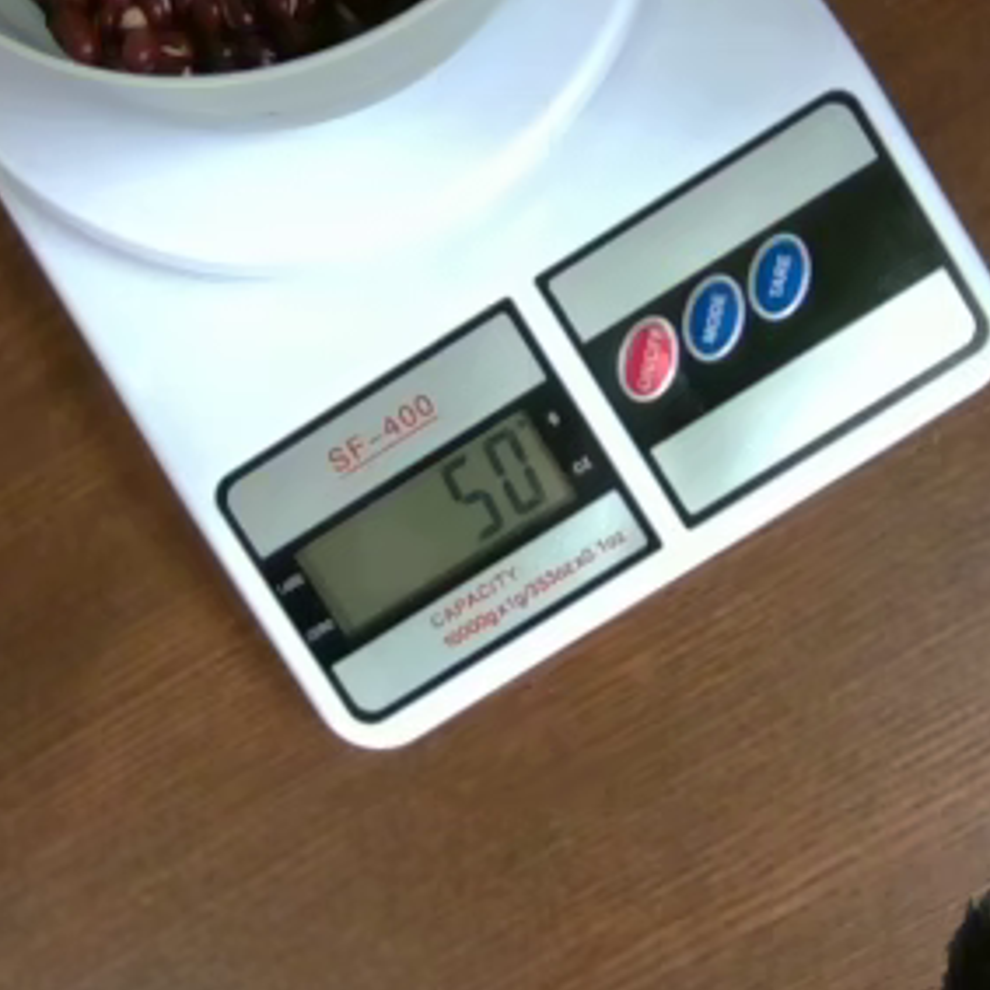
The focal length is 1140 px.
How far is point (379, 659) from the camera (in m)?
0.22
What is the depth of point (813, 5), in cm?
21.1
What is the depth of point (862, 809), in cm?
22.6
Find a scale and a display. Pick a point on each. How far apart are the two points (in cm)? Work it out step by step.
Scale: pixel (512, 320), depth: about 21.4 cm
Display: pixel (495, 488), depth: about 21.6 cm
Gap in the image plane: about 3.2 cm
Depth gap = 21.6 - 21.4 = 0.2 cm
Distance = sqrt(gap in the image plane^2 + depth gap^2) = sqrt(3.2^2 + 0.2^2) = 3.2 cm
